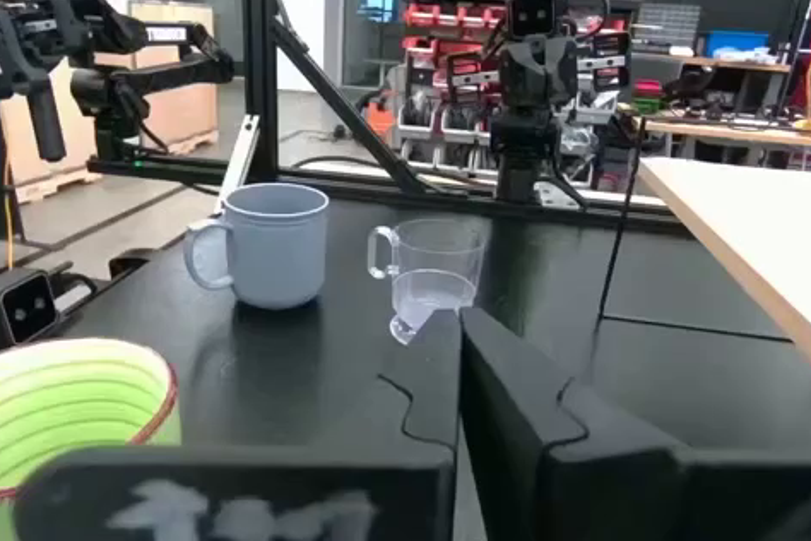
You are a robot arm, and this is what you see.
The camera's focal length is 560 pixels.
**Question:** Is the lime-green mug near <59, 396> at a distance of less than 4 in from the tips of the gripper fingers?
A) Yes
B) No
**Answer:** B)

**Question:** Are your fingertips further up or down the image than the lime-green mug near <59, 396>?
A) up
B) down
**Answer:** A)

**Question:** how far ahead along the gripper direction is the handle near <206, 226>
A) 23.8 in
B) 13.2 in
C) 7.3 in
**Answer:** B)

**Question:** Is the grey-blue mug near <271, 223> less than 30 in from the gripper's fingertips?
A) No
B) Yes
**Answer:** B)

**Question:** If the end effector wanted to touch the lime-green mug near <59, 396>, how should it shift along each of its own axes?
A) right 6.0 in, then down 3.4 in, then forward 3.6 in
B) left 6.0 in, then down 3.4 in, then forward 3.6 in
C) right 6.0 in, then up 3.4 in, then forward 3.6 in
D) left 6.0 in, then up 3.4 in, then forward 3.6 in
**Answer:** B)

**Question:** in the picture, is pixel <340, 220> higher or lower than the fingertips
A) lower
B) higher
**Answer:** B)

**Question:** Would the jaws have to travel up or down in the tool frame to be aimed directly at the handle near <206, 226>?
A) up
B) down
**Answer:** B)

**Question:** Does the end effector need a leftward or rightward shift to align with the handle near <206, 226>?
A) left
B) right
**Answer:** A)

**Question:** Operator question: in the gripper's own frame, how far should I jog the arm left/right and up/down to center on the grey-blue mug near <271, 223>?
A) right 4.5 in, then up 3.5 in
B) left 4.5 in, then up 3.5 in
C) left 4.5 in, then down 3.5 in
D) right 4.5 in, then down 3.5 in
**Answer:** C)

